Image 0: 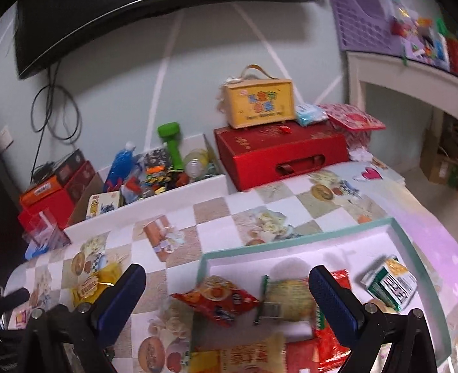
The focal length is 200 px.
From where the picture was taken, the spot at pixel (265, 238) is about twenty-nine centimetres away.
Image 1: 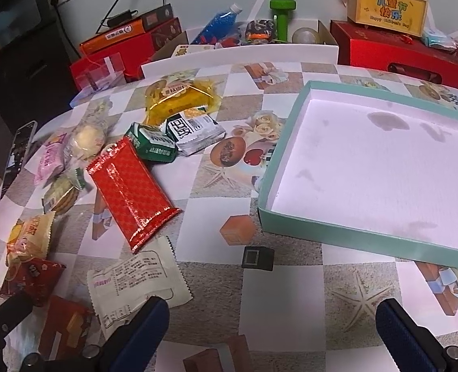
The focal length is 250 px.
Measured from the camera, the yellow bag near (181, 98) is thirty-three centimetres away.
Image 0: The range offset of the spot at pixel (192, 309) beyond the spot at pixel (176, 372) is seven centimetres.
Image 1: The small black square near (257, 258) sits nineteen centimetres from the camera.
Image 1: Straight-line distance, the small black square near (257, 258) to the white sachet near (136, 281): ten centimetres.
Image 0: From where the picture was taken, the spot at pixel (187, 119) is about sixty-one centimetres away.
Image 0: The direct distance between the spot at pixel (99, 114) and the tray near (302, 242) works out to sixty-seven centimetres.
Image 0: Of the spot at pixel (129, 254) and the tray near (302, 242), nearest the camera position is the tray near (302, 242).
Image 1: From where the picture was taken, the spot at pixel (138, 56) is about fifty-eight centimetres away.
